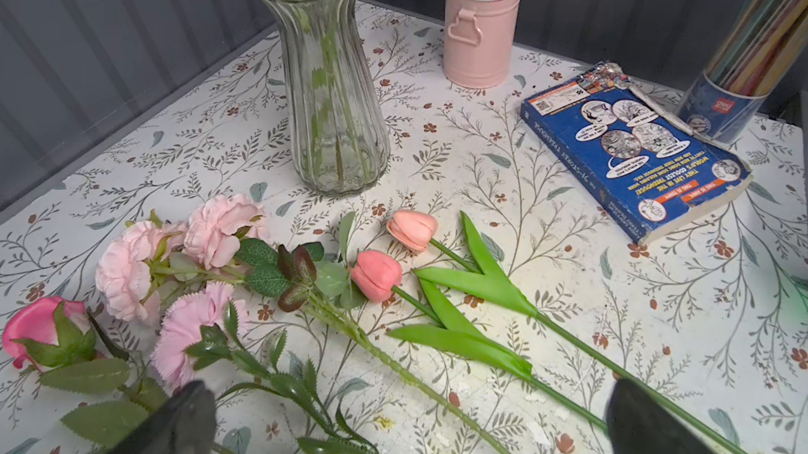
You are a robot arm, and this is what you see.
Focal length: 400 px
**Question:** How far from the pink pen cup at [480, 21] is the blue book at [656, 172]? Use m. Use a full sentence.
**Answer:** Taking depth into account, the blue book at [656, 172] and the pink pen cup at [480, 21] are 0.238 m apart.

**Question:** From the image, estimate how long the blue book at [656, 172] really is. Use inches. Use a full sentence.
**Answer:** The estimated length of the blue book at [656, 172] is 7.8 in.

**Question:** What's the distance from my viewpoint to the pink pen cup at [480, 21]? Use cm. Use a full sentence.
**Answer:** Relative to the camera, the pink pen cup at [480, 21] sits at a depth of 46.7 cm.

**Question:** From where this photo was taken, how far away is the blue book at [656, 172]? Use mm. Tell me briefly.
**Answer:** The depth of the blue book at [656, 172] is 399 mm.

